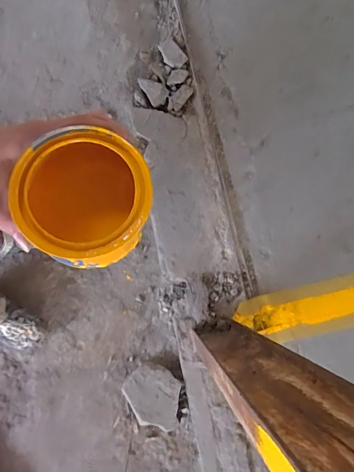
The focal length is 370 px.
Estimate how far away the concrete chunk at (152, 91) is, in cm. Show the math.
Edges: (140, 78), (159, 108)
Actual span ≈ 12.4 cm
Apparent span = sqrt((159 - 140)^2 + (108 - 78)^2) = 36 px
Distance = focal length * actual span / apparent span = 370 * 12.4 / 36 = 127.4 cm
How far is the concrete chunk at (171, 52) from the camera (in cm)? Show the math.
Edges: (161, 41), (183, 67)
Actual span ≈ 12.0 cm
Apparent span = sqrt((183 - 161)^2 + (67 - 41)^2) = 34 px
Distance = focal length * actual span / apparent span = 370 * 12.0 / 34 = 130.6 cm
